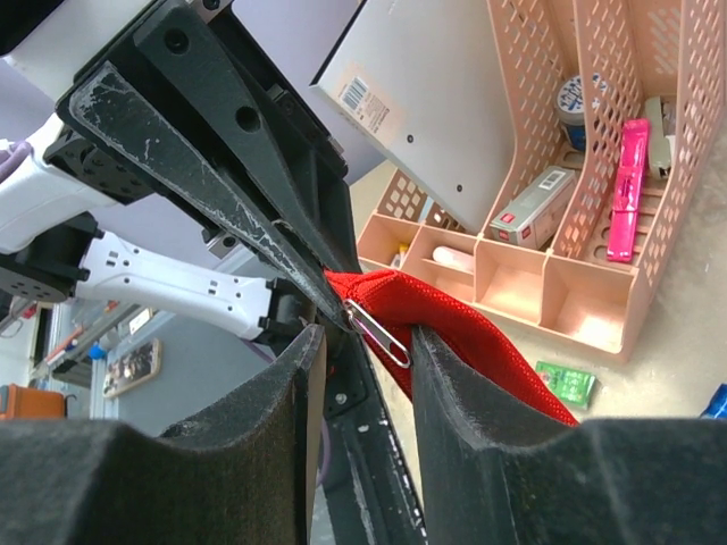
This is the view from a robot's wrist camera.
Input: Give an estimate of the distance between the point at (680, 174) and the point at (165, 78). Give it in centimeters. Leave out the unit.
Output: 47.6
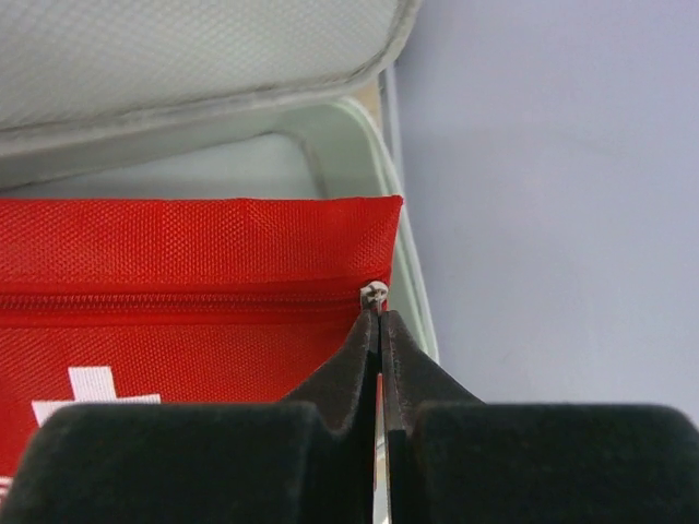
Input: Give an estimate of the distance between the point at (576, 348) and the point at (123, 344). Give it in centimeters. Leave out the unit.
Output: 29.0
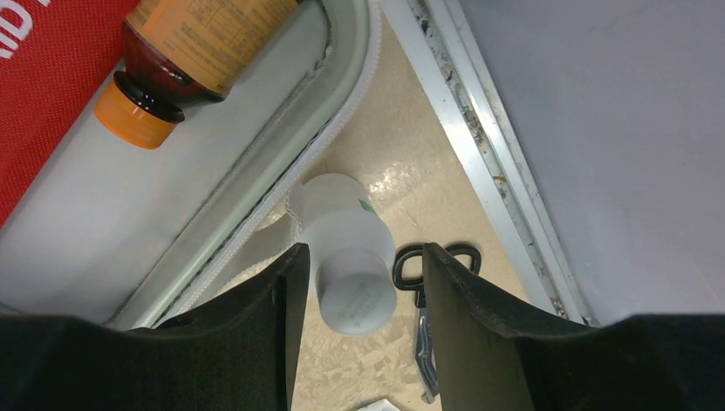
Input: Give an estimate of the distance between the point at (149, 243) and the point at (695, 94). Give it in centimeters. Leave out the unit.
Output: 25.4
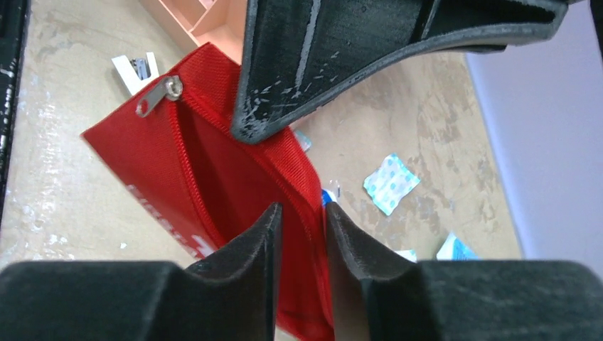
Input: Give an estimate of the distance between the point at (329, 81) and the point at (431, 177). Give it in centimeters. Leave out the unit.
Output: 43.1
